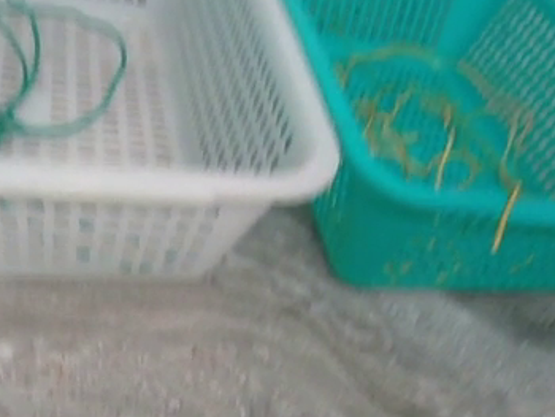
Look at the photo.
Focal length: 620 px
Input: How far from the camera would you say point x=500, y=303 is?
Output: 39.6 centimeters
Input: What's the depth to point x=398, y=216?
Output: 29.6 centimeters
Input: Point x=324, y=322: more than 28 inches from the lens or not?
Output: nope
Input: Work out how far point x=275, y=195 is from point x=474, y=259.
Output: 15.0 centimeters
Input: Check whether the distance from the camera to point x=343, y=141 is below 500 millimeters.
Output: yep
